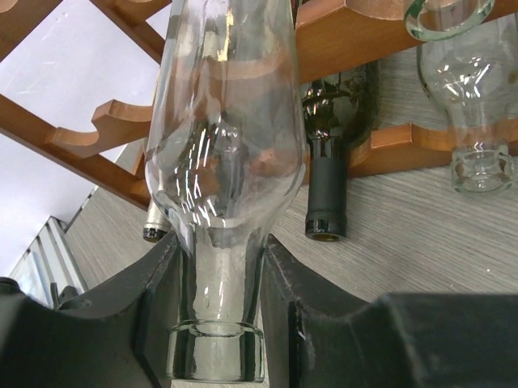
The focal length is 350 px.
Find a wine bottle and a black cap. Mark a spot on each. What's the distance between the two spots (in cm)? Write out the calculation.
Wine bottle: at (341, 103), depth: about 26.3 cm
Black cap: at (327, 204), depth: about 24.7 cm
Difference in the image plane: about 7.7 cm
Depth difference = 26.3 - 24.7 = 1.6 cm
Distance = sqrt(difference in the image plane^2 + depth difference^2) = sqrt(7.7^2 + 1.6^2) = 7.9 cm
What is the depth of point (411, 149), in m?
0.233
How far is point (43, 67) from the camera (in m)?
0.547
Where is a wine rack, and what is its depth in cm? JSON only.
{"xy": [350, 30], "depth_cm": 16.4}
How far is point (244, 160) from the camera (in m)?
0.119
